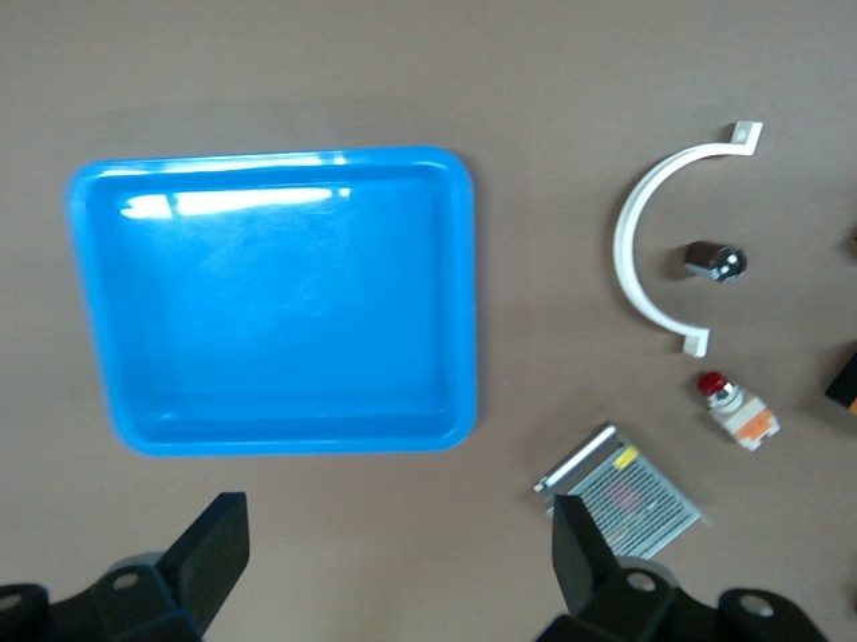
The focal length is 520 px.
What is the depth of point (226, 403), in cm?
49.6
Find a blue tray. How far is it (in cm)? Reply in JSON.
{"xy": [281, 297], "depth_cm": 46.8}
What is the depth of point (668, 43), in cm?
41.4
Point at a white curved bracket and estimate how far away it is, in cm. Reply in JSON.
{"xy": [745, 134], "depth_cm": 41.3}
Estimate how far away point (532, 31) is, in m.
0.412
